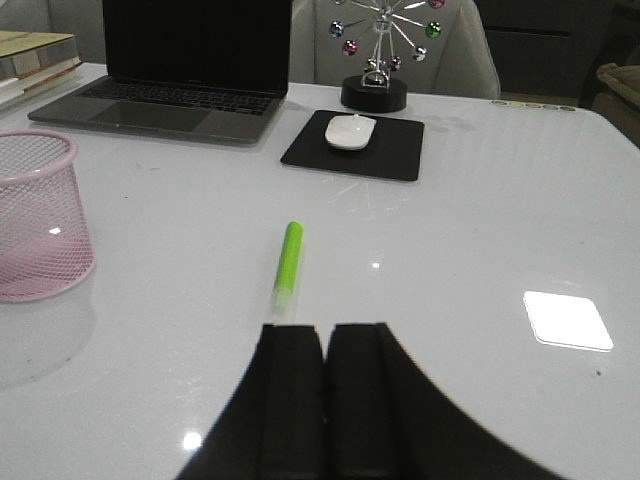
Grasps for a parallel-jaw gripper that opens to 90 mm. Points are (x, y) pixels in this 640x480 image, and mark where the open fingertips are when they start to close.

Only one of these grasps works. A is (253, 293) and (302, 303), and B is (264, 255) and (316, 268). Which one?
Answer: B

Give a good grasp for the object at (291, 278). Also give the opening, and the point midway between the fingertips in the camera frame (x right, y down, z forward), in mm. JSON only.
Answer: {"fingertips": [[267, 259], [311, 263]], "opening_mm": 37, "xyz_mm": [-23, 28, 413]}

